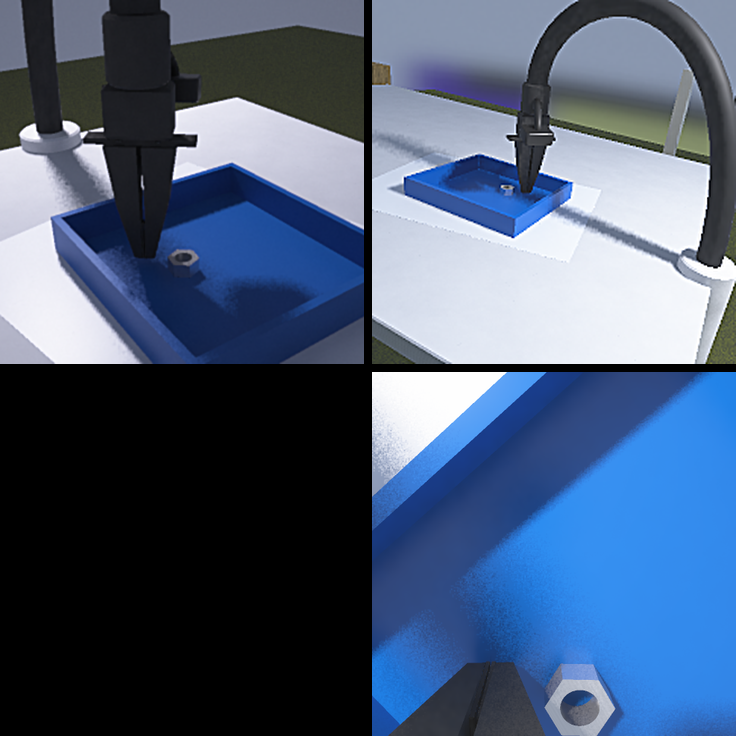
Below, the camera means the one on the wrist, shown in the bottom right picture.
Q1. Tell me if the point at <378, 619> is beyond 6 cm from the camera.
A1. yes

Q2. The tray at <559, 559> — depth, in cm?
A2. 13.9 cm

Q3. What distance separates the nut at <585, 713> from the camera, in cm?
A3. 14.3 cm

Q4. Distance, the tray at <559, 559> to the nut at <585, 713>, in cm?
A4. 7.0 cm

